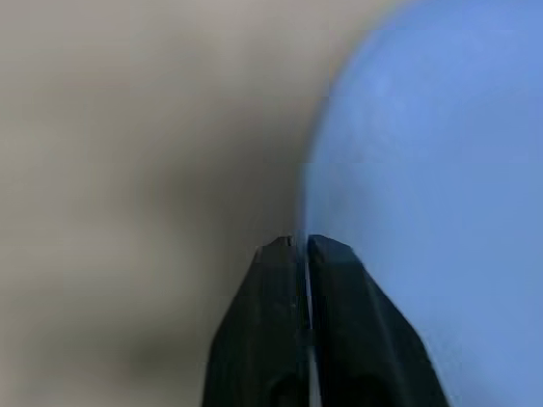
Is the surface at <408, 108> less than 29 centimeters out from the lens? yes
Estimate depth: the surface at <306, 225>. 10.8 centimeters
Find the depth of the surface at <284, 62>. 12.5 centimeters
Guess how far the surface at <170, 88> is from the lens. 11.2 centimeters
